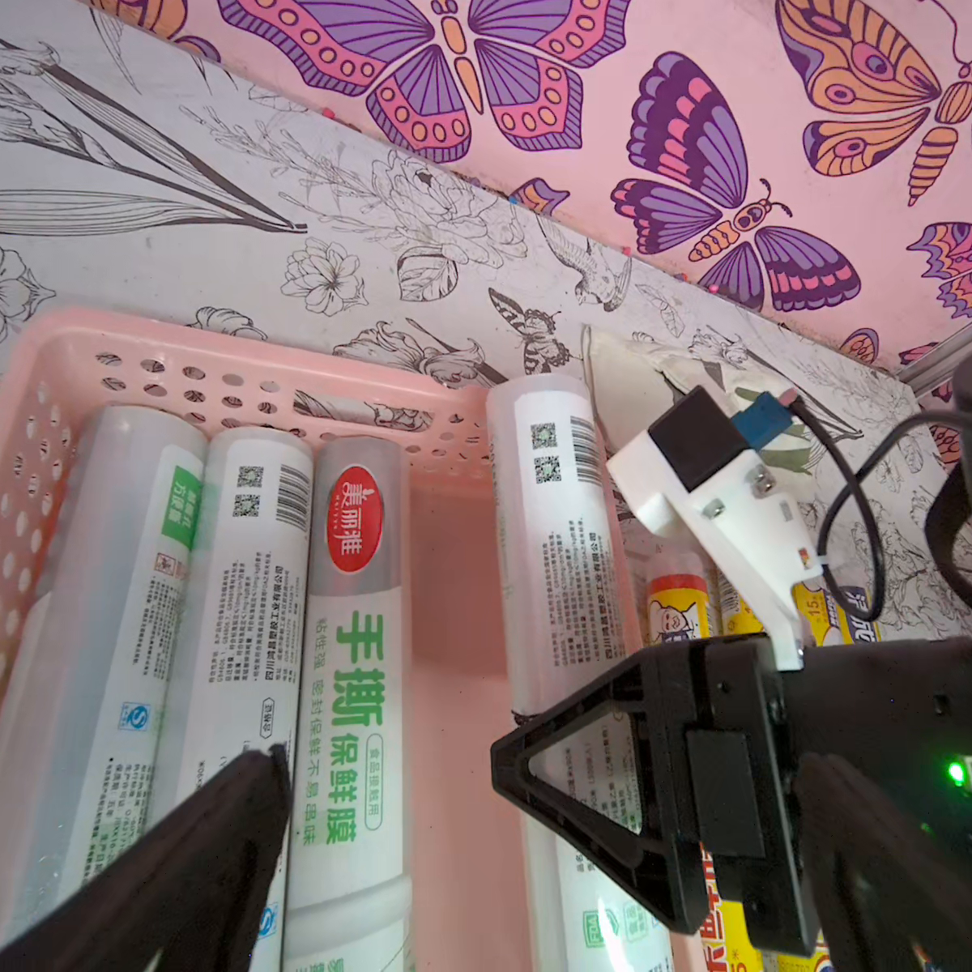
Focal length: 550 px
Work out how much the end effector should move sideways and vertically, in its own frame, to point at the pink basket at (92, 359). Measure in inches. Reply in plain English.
To center the pink basket at (92, 359) on the tool axis, the gripper moves 7.1 inches left and 1.2 inches up.
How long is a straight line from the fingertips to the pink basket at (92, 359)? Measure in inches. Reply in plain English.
The gap between the jaw tips and the pink basket is about 9.3 inches.
